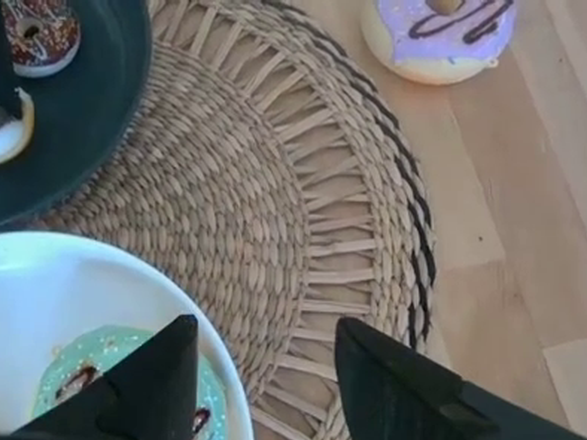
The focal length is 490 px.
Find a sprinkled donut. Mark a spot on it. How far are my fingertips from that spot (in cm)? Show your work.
Where the fingertips would meet: at (270, 348), depth ≈ 10.9 cm
Sprinkled donut: at (438, 39), depth ≈ 25.1 cm
Ahead = object depth - fingertip depth = 25.1 - 10.9 = 14.2 cm
Right of the fingertips ≈ 10.2 cm
Down from the fingertips ≈ -13.7 cm
Straight-line distance = √(ahead² + right² + down²) = √(14.2² + 10.2² + (-13.7)²) = 22.2 cm
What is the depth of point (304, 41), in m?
0.277
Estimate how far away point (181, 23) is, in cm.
28.0
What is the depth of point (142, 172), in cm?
25.4
